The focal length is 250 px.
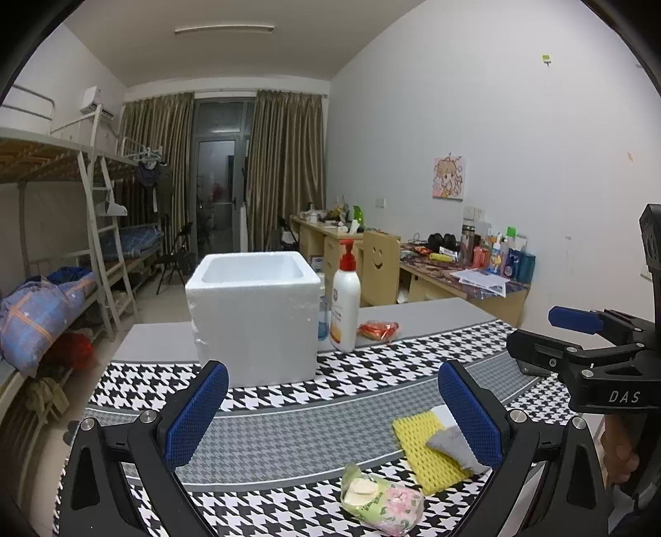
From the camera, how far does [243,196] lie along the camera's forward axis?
11.481 ft

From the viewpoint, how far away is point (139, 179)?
196.0 cm

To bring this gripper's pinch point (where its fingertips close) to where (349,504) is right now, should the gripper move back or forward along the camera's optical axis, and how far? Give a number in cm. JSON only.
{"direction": "forward", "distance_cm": 3.2}

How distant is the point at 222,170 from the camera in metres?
3.288

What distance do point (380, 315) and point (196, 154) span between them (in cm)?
382.9

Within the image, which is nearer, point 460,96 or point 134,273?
point 460,96

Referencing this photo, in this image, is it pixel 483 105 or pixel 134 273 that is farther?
pixel 134 273

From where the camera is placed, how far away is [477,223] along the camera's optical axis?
49.51 inches

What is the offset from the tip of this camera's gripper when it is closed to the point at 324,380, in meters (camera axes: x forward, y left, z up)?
(0.242, 0.012, -0.108)

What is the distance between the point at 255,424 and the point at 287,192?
12.171ft

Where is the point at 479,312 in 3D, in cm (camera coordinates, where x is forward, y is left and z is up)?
(64.1, -42.3, -7.2)

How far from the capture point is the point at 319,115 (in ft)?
10.881

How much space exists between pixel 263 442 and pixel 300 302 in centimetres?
17.9

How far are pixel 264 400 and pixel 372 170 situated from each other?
8.314ft

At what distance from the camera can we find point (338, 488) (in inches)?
7.83

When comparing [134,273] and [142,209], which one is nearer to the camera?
[134,273]

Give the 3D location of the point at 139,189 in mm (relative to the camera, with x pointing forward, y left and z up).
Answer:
(2691, 2800, 1416)

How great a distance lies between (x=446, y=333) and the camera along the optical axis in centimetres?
52.3

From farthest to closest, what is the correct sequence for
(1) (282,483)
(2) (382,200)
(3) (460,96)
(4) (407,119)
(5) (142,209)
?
(5) (142,209) → (2) (382,200) → (4) (407,119) → (3) (460,96) → (1) (282,483)

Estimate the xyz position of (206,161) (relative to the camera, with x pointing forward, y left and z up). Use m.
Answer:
(3.149, 1.887, 1.891)

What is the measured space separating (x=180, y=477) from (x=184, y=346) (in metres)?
0.278

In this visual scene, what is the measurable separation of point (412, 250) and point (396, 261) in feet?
0.971

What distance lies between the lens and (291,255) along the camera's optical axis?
0.449m

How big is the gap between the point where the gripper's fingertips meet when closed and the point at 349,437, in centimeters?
20.2

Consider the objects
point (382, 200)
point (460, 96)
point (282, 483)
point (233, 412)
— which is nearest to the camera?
point (282, 483)

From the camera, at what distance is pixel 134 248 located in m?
2.266

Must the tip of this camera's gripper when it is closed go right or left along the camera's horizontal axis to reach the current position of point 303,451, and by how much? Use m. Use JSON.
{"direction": "left", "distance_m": 0.033}
